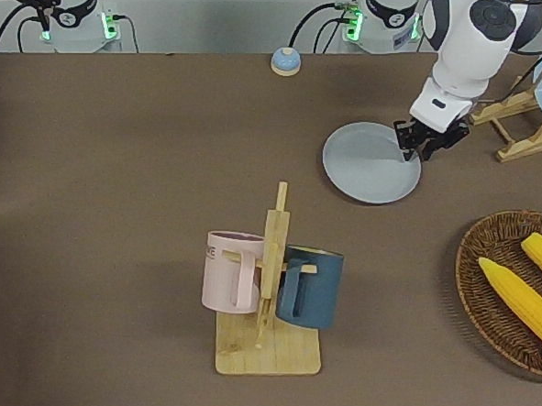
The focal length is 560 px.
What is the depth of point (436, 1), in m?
0.88
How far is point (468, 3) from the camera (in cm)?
82.1
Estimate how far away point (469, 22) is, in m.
0.80
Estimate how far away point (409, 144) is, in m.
1.05
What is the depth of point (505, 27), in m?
0.79
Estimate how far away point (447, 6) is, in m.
0.86
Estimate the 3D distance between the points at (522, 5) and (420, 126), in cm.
25.0
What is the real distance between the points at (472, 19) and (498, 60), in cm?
7.5
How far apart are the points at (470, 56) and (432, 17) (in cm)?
10.3
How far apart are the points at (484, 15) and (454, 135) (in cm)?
28.7
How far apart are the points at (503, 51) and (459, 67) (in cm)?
6.1
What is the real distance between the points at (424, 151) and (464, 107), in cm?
21.2
